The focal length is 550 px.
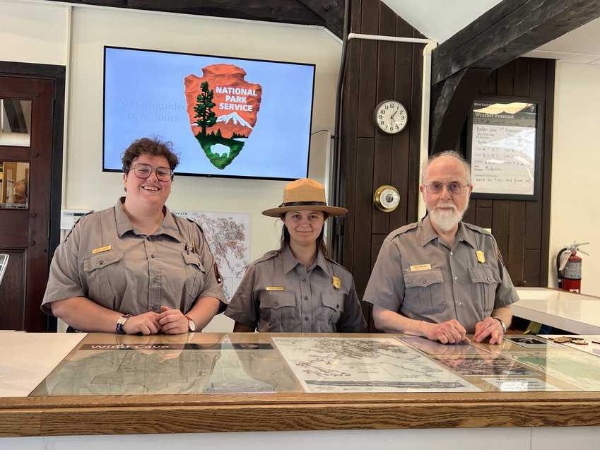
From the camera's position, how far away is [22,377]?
47.2 inches

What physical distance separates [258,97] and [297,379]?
110 inches

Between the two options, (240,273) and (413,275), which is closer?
(413,275)

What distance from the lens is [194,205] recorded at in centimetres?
387

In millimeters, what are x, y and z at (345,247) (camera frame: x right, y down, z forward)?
(300, 150, 3631)

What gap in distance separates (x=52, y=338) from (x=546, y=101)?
3579 mm

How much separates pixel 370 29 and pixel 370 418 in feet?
10.0

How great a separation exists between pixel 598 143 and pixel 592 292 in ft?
3.60

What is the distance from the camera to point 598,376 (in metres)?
1.39

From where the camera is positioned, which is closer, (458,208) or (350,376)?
(350,376)

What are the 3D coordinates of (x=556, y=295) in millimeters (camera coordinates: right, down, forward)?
(1727, 476, 3690)

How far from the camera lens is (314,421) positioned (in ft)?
3.57

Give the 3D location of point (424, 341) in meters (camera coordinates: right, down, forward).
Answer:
(0.40, 0.38, 1.78)

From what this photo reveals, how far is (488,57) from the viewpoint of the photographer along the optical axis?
9.93 feet

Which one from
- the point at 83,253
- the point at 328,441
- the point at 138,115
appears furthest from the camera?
the point at 138,115

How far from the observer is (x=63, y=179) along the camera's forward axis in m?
3.67

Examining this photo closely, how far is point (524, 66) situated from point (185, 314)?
3.08m

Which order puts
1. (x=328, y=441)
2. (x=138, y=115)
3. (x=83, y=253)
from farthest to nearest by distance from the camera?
(x=138, y=115)
(x=83, y=253)
(x=328, y=441)

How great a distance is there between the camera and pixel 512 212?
152 inches

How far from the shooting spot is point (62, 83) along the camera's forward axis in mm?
3685

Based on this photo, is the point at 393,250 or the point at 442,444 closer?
the point at 442,444

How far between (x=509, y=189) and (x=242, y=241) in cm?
191

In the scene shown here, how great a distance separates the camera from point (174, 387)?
1154mm
